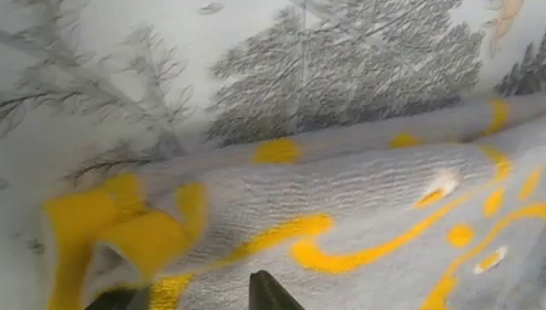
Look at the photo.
foreground pick, pixel 349,80 vs pixel 444,127: pixel 349,80
measured depth of pixel 338,256 (mm): 187
pixel 196,169 range from camera (mm): 135
pixel 457,24 distance from pixel 110,36 (mm): 123
pixel 457,24 compared to pixel 110,36, nearer: pixel 110,36
depth reading for pixel 514,226 (mm): 274
